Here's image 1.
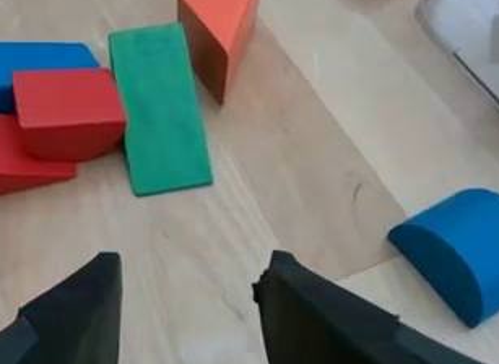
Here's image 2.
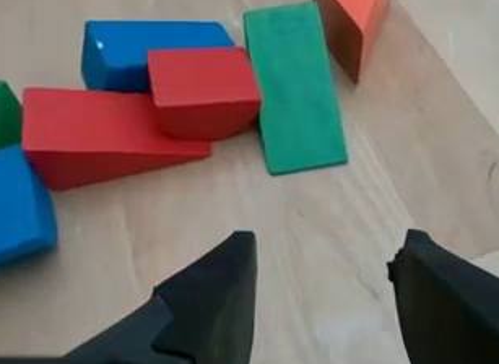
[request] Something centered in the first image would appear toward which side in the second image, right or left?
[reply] right
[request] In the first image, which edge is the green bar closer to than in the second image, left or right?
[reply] left
